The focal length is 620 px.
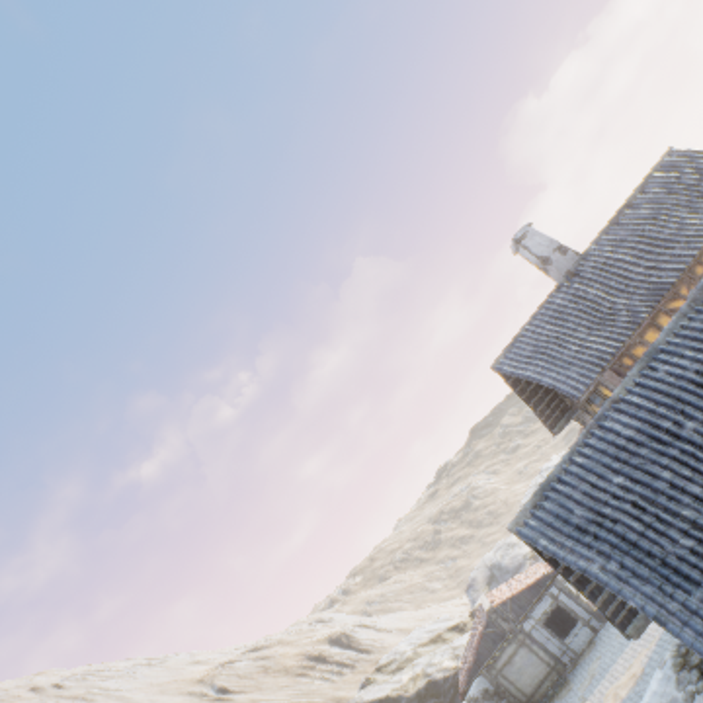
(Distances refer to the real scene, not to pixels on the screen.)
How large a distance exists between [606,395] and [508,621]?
1458cm

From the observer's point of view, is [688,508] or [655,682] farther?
[655,682]

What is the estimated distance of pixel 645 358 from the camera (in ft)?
34.6

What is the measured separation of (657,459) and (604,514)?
116cm

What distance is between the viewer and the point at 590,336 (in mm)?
19397

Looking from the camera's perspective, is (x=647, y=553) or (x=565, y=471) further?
(x=565, y=471)

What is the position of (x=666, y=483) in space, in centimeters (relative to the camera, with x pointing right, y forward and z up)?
(468, 894, -199)

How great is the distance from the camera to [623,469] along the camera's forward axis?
9460 millimetres

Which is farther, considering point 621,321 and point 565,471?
point 621,321

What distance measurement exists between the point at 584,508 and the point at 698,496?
1.62m

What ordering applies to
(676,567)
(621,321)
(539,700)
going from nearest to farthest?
(676,567)
(621,321)
(539,700)

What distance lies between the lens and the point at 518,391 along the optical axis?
21701 millimetres

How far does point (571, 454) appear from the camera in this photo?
10.2 metres

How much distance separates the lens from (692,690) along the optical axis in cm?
968

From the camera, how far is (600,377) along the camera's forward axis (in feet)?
59.4

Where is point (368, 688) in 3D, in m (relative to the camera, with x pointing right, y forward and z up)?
(1.24, 41.09, -23.59)

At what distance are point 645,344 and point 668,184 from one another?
660cm

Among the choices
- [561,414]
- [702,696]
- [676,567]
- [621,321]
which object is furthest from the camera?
[561,414]

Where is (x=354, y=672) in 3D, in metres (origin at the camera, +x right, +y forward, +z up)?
(0.46, 64.35, -35.13)

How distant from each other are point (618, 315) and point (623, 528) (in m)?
11.8

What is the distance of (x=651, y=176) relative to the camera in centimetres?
2251

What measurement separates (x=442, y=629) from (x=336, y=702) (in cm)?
2270

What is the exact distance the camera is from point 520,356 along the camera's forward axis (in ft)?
68.3
